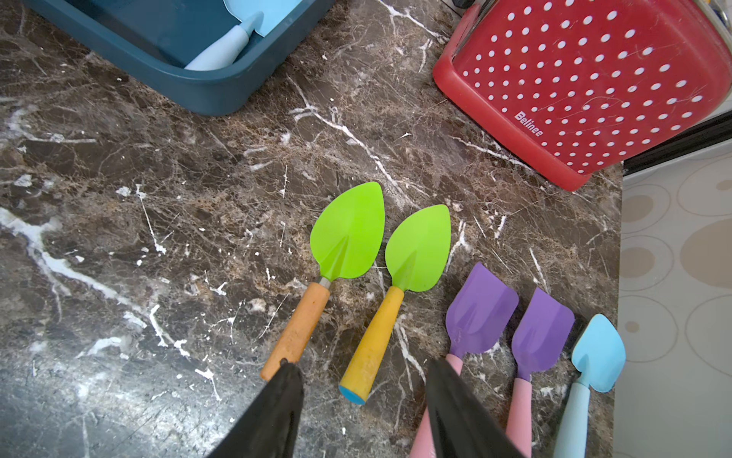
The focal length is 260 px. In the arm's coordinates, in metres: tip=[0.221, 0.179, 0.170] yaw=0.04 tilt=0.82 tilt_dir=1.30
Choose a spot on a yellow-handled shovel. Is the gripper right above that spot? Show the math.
Yellow-handled shovel: pixel (390, 305)
Going straight down, the gripper lands at: (311, 337)
Gap right in the picture ≈ 0.073 m
Gap up in the picture ≈ 0.028 m
Picture right, in the arm's axes = (cos(yaw), sin(yaw)) = (cos(0.04), sin(0.04)) = (0.999, 0.040)
Picture up, in the arm's axes = (-sin(yaw), cos(yaw)) = (-0.040, 0.999)
Move = gap right * picture right + gap up * picture up = 0.073 * (0.999, 0.040) + 0.028 * (-0.040, 0.999) = (0.072, 0.031) m
Target = tip + move = (0.221, 0.179) + (0.072, 0.031) = (0.293, 0.210) m
Length of the move = sqrt(0.072^2 + 0.031^2) = 0.078 m
Lined up (within 0.02 m)? 0.078 >= 0.02, so no
